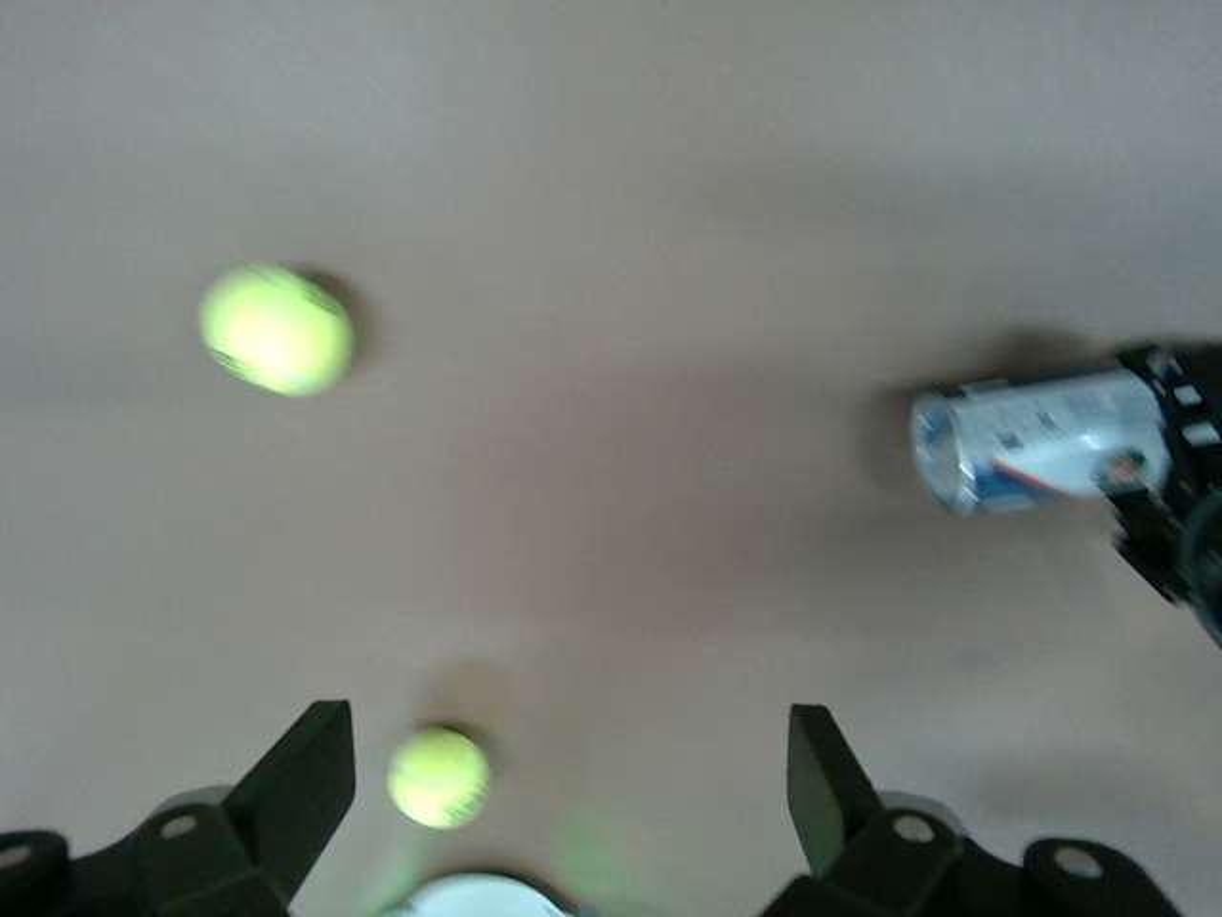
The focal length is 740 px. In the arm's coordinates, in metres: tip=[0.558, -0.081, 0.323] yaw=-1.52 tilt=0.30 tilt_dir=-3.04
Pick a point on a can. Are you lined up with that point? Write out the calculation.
Can: pixel (999, 444)
Where the gripper would land: (590, 370)
Gap right in the image ≈ 0.226 m
Gap up in the image ≈ -0.026 m
Image right, in the arm's axes = (cos(yaw), sin(yaw)) = (cos(-1.52), sin(-1.52)) = (0.051, -0.999)
Image up, in the arm's axes = (-sin(yaw), cos(yaw)) = (0.999, 0.051)
Move = gap right · image right + gap up · image up = 0.226 · (0.051, -0.999) + (-0.026) · (0.999, 0.051) = (-0.014, -0.227) m
Goal = tip + move = (0.558, -0.081) + (-0.014, -0.227) = (0.544, -0.308) m
Length of the move = √((-0.014)² + (-0.227)²) = 0.227 m
Lined up (within 0.02 m)? 0.227 ≥ 0.02, so no
